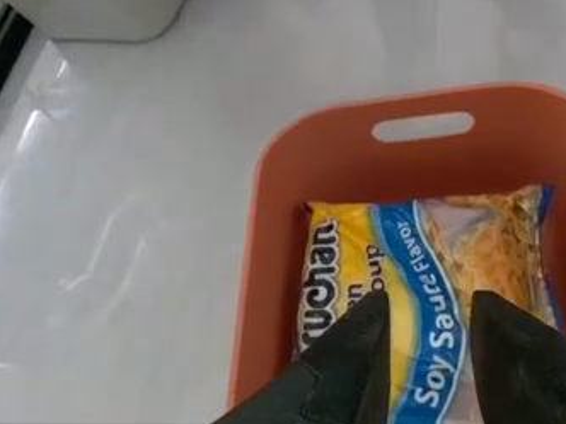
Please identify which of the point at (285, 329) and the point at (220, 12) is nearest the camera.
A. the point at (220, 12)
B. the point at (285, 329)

B

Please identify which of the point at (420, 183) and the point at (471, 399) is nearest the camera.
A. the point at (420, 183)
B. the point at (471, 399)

B

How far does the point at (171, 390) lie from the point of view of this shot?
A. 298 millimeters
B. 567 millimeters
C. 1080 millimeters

A

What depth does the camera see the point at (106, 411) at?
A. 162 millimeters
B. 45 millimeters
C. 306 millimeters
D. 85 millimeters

C

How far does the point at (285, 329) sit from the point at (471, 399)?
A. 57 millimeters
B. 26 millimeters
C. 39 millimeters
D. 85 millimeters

D

